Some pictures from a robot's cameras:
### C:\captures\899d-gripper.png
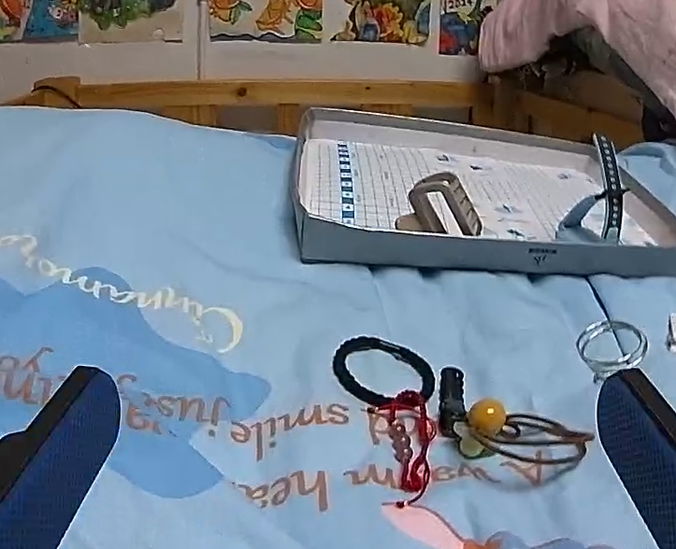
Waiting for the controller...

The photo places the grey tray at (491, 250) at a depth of 418 millimeters.
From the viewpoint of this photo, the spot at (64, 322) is 288 millimeters away.
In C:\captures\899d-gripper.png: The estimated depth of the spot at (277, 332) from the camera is 351 millimeters.
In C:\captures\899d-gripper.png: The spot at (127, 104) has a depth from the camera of 1198 millimeters.
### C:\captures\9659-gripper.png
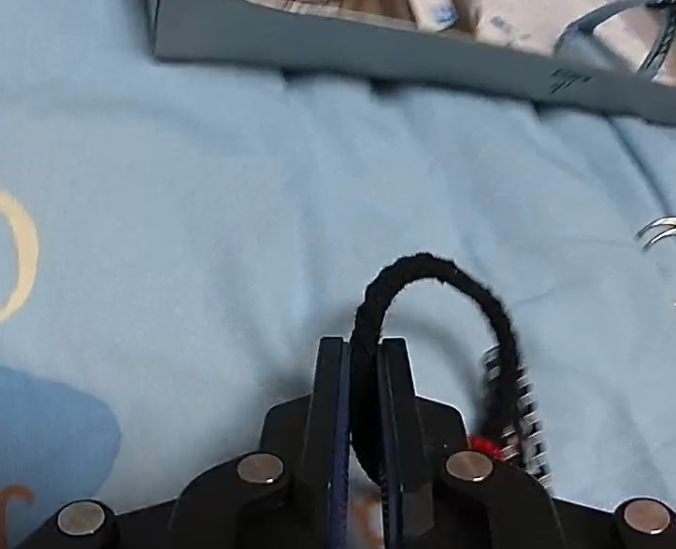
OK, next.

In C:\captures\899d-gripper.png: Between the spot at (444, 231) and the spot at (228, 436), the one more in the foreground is the spot at (228, 436).
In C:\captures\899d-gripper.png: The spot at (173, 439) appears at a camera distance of 237 millimeters.
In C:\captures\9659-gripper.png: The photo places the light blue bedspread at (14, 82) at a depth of 160 millimeters.
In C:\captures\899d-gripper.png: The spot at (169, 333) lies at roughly 322 millimeters from the camera.
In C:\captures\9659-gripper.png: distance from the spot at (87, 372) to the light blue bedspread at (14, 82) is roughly 101 millimeters
